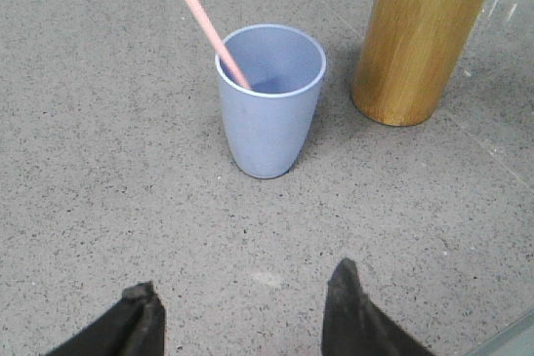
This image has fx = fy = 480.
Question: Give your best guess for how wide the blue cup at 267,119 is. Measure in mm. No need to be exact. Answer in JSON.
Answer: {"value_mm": 70}

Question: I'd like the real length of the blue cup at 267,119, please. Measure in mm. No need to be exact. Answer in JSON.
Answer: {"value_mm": 115}

